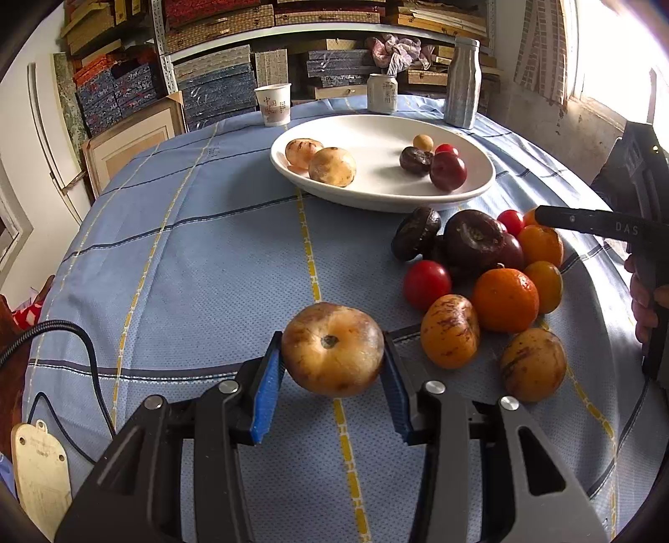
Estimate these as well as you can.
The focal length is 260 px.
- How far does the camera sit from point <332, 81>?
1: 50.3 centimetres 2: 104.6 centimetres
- 2
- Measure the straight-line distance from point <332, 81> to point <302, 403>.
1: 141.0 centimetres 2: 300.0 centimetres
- 1
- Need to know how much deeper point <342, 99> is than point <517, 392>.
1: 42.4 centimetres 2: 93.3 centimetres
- 1
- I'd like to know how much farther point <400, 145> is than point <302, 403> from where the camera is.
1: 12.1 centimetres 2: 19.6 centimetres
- 2
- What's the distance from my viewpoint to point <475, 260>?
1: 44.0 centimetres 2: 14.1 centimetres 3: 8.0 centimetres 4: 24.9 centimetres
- 2
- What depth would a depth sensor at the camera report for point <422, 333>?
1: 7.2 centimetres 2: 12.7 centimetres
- 2
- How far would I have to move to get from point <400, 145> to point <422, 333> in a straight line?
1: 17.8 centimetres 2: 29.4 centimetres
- 2
